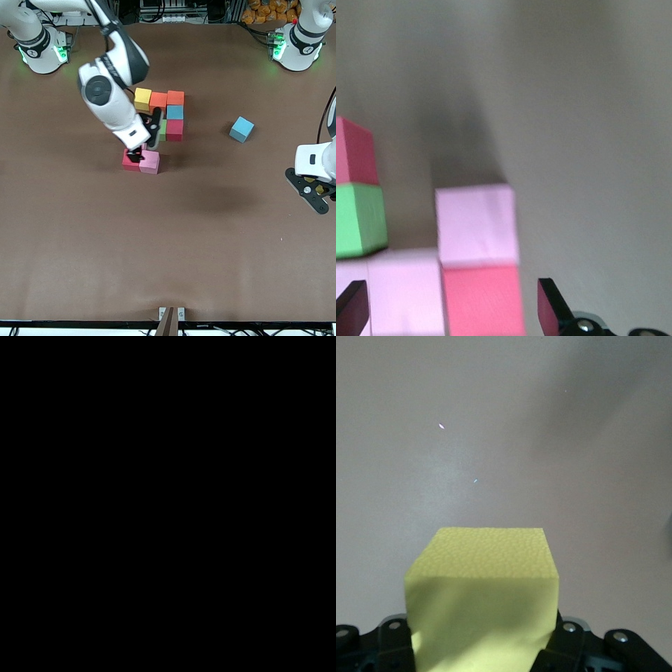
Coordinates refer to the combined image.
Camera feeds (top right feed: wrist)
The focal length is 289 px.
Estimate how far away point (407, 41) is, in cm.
31.5
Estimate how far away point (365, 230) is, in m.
0.26
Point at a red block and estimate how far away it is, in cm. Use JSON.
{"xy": [483, 304], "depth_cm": 22.7}
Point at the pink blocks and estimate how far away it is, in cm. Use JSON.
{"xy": [476, 224], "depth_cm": 23.0}
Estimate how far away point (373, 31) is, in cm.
31.9
